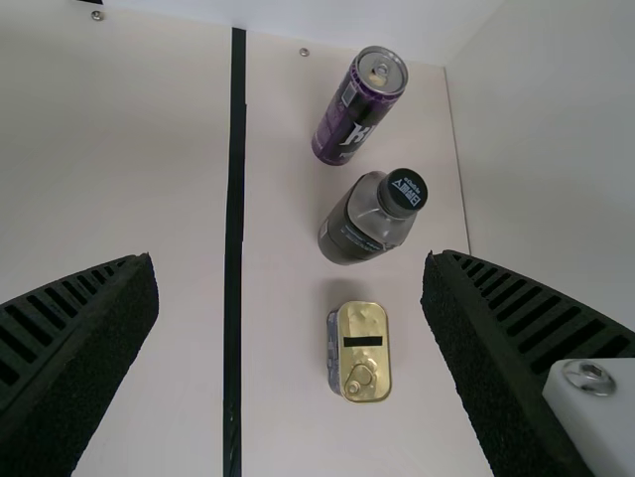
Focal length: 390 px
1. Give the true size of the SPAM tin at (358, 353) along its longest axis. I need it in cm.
About 10.0 cm, I think.
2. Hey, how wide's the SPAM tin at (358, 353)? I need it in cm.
About 6.5 cm, judging by the image.
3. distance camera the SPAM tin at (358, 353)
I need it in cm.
Roughly 39.8 cm.
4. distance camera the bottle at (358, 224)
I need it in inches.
Estimated at 14.0 in.
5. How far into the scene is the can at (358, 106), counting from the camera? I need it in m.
It's 0.383 m away.
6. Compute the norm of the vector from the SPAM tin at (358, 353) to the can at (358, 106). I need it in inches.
It's about 9.7 in.
